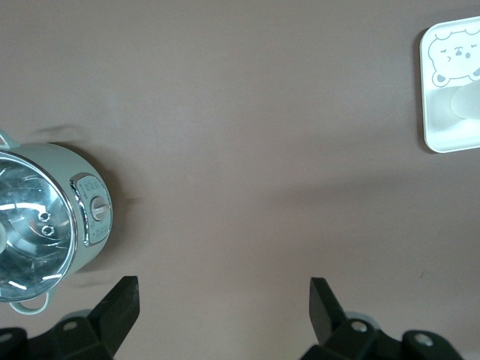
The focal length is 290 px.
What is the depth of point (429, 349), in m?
0.091
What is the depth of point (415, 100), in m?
0.521
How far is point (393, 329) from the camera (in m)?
0.598
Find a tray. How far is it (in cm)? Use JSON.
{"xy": [449, 138], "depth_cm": 52.6}
